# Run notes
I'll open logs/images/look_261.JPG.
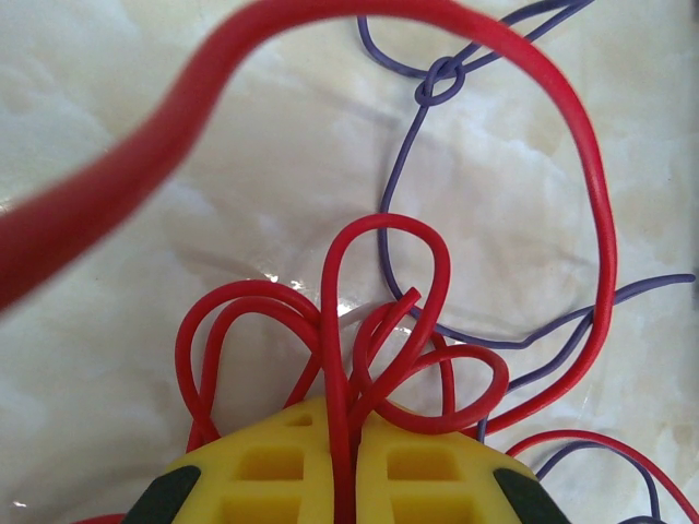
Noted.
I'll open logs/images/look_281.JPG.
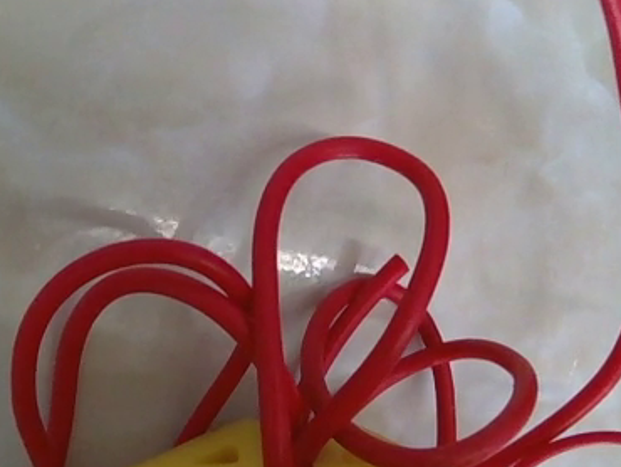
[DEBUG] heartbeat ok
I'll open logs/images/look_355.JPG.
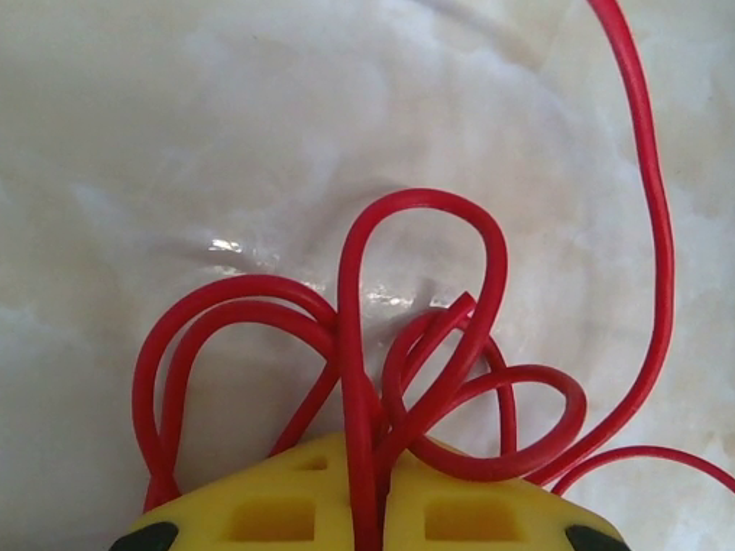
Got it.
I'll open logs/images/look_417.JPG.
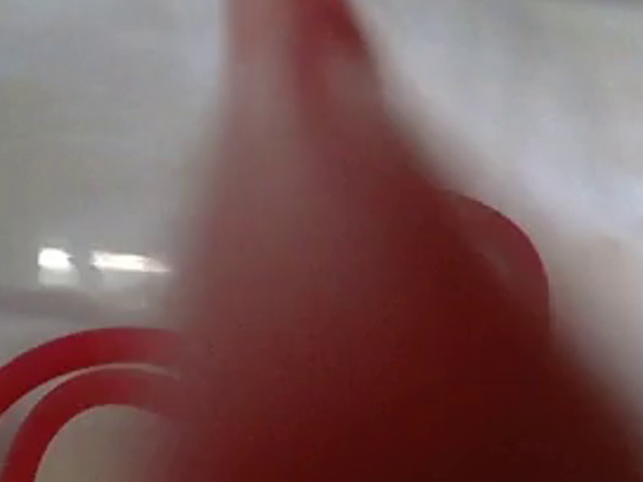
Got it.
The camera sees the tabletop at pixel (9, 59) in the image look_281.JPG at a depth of 7.5 cm.
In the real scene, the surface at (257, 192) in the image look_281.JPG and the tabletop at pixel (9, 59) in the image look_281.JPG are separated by 3.5 cm, point to point.
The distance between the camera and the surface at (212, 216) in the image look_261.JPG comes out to 8.4 cm.
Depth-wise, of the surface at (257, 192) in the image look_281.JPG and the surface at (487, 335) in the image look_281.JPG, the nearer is the surface at (257, 192) in the image look_281.JPG.
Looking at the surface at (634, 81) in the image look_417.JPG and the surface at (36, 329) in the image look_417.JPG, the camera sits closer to the surface at (36, 329) in the image look_417.JPG.
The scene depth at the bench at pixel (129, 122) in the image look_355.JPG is 7.6 cm.
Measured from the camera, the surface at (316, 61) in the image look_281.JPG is 9.2 cm away.
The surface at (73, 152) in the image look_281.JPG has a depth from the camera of 8.0 cm.
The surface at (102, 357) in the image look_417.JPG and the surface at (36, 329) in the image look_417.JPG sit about 0.6 cm from each other.
